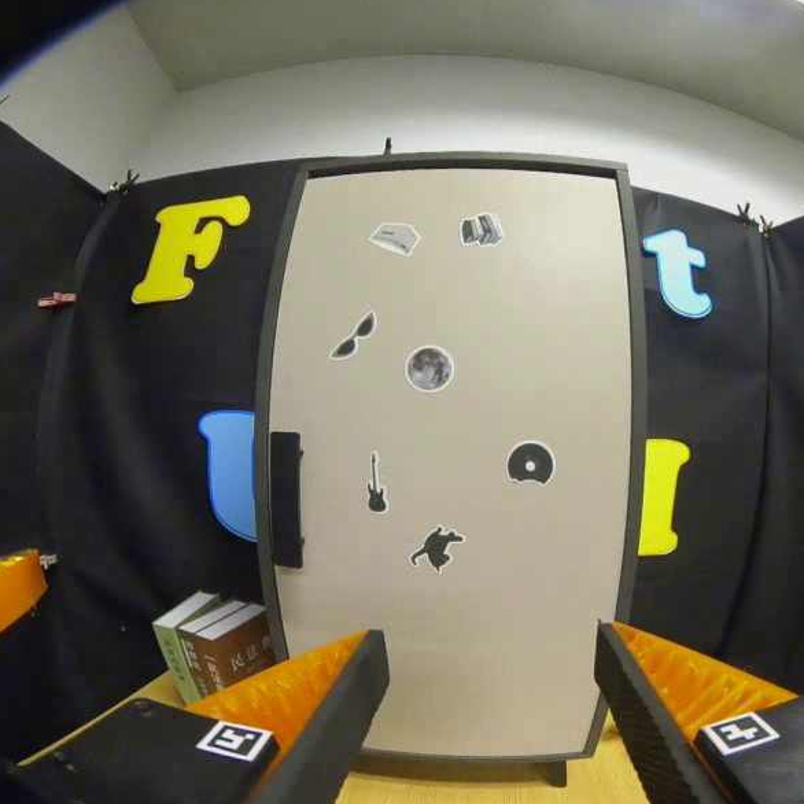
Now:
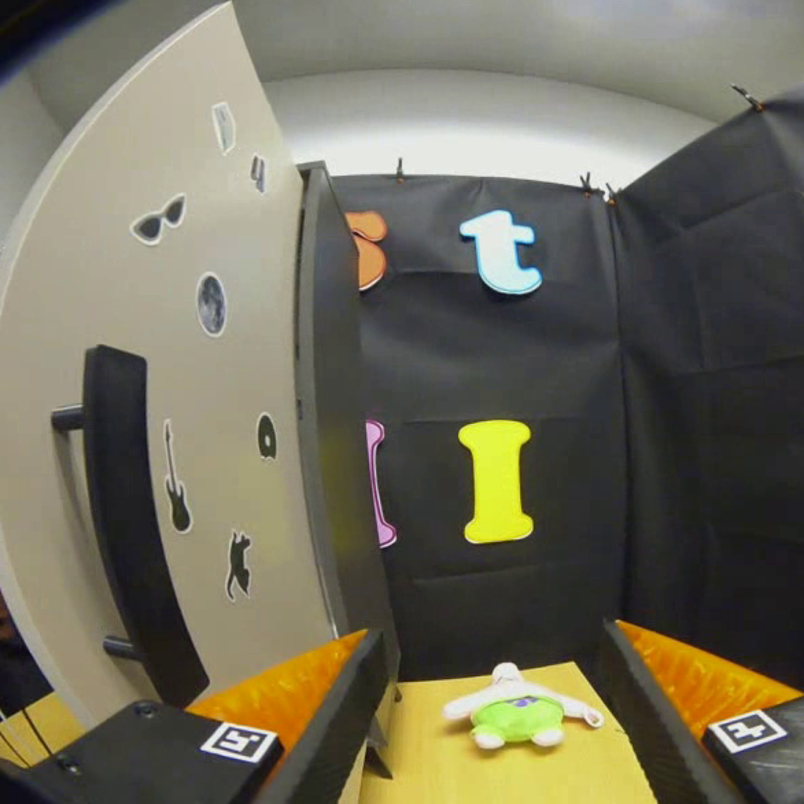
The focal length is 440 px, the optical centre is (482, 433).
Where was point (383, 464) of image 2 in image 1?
hidden
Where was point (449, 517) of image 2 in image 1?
hidden
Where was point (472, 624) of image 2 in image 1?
hidden
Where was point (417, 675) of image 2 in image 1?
hidden
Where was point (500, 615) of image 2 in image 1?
hidden
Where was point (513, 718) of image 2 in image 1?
hidden
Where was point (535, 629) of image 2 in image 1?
hidden
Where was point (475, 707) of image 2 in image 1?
hidden
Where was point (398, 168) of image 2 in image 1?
hidden
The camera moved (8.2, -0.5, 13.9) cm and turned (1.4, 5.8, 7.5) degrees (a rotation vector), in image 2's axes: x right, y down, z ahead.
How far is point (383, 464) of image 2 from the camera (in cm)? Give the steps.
Match in image 1: hidden, so can't triangulate
Depth by eye ≈ 86.6 cm
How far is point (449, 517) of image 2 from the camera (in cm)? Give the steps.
Match in image 1: hidden, so can't triangulate
Depth by eye ≈ 89.3 cm
